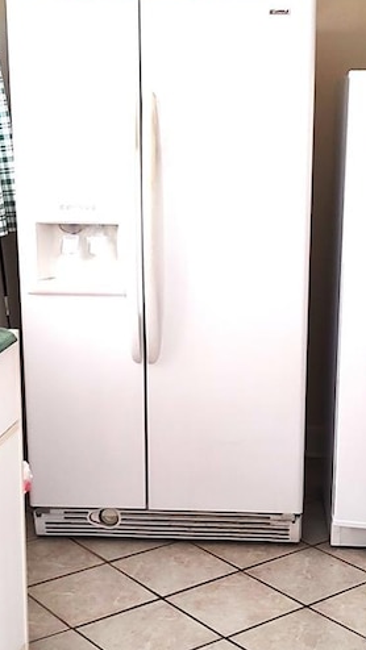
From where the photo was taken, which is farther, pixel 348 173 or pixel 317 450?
pixel 317 450

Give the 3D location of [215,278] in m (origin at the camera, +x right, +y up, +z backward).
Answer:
(0.10, 0.14, -3.12)

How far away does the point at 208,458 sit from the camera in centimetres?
323

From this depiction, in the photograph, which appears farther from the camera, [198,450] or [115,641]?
[198,450]

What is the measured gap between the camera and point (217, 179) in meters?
3.06

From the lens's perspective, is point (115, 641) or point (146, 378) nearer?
point (115, 641)

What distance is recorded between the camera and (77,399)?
10.6ft

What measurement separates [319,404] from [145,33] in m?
1.60

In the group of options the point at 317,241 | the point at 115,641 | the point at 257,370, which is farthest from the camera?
the point at 317,241

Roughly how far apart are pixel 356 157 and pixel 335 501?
3.52 feet

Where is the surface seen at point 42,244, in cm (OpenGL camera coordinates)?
(-43, 24, -318)

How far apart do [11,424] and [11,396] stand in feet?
0.21

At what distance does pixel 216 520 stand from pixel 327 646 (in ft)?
2.36

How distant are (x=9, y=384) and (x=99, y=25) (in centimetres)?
120

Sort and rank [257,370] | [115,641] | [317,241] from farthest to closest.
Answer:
[317,241]
[257,370]
[115,641]

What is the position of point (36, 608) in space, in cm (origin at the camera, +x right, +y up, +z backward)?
(-41, -80, -288)

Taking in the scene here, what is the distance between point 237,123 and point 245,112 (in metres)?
0.04

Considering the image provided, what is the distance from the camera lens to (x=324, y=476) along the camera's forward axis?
12.2 ft

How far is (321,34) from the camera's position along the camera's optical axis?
3706 millimetres

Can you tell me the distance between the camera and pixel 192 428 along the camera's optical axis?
322 centimetres

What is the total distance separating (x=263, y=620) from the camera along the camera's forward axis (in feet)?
9.20

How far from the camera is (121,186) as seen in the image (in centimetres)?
309

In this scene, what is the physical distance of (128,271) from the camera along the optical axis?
10.2 ft
